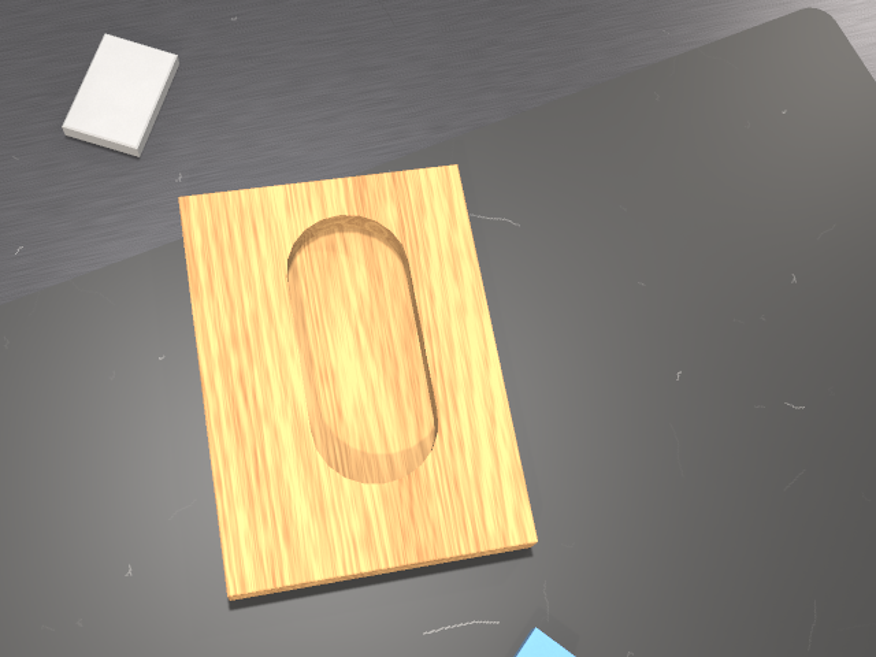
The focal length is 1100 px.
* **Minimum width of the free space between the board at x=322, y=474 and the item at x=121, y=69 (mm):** 34
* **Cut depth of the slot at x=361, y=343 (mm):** 14
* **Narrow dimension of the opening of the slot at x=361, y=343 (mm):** 54
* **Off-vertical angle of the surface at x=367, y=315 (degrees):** 90
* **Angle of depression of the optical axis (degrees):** 69
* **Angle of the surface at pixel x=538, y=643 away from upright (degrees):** 90
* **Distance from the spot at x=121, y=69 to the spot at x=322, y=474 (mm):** 215
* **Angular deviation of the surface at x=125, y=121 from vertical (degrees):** 90
